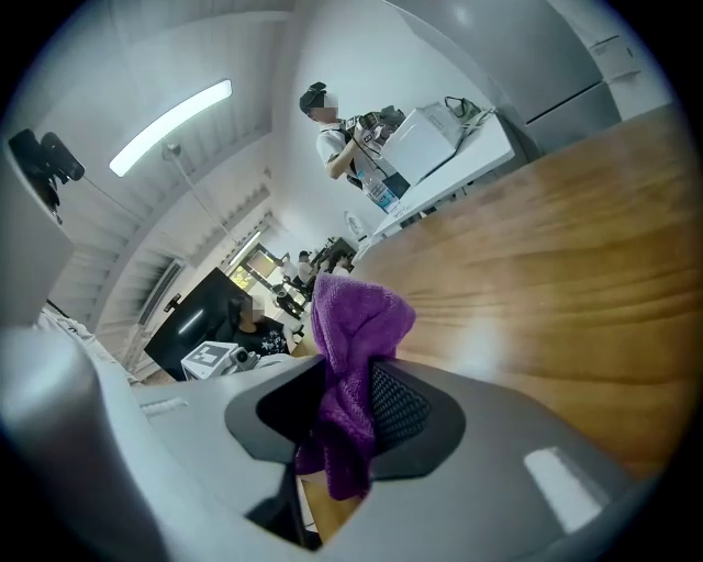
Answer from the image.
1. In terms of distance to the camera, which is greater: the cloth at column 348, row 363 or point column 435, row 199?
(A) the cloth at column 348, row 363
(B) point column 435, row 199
(B)
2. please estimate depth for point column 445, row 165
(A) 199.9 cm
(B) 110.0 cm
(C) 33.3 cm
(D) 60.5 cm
(D)
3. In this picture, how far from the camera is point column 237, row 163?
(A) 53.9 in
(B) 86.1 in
(B)
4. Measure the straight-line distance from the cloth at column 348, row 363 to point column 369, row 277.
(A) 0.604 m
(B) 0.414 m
(B)
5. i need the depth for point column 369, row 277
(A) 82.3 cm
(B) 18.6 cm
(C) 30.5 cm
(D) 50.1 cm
(D)
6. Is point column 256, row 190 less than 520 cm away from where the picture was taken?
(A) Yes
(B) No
(A)
